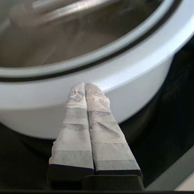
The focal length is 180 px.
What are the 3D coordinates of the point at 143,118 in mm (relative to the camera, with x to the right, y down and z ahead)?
(59, 28, 238)

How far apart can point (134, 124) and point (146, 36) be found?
0.122 meters

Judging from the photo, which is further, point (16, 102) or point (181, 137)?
point (181, 137)

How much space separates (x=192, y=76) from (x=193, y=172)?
0.130m

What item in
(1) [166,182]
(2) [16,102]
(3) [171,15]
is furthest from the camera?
(1) [166,182]

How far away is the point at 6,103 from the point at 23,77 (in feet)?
0.080

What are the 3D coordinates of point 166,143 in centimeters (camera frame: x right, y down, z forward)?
(8.0, 5.5, 22.0)

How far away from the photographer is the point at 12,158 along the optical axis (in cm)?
21.7

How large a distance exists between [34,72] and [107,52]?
2.38 inches

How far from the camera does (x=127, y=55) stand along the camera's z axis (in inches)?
5.40

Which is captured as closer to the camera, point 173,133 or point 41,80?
point 41,80

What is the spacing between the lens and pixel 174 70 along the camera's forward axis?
0.274m

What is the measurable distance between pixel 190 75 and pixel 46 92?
21.8cm

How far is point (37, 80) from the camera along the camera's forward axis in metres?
0.133

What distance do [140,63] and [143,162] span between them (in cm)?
12.7

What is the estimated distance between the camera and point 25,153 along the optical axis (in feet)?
0.721

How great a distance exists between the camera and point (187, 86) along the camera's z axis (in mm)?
257

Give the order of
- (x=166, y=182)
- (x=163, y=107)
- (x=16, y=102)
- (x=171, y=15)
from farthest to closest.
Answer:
(x=163, y=107), (x=166, y=182), (x=171, y=15), (x=16, y=102)

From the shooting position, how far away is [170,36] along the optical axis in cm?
14.6

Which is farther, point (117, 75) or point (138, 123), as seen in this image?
point (138, 123)

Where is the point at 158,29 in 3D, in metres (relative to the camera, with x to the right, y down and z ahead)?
(0.048, -0.054, 0.149)

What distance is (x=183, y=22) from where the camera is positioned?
152mm

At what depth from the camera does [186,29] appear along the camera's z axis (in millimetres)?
151
